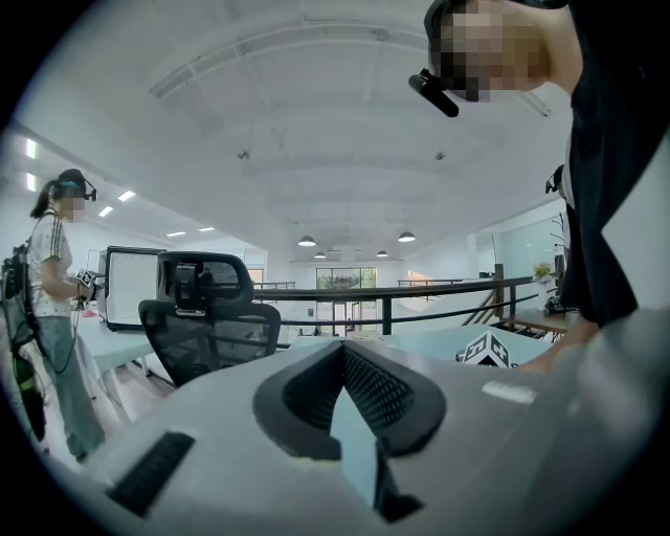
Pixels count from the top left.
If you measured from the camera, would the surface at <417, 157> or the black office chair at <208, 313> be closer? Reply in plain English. From the camera's viewpoint, the closer of the surface at <417, 157> and the black office chair at <208, 313> is the black office chair at <208, 313>.
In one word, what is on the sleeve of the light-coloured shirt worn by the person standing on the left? Stripes
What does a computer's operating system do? It manages the computer's hardware and lets other programs run on it.
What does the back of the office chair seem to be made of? Black mesh
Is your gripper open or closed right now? My gripper looks closed, with its two jaws meeting at the tip.
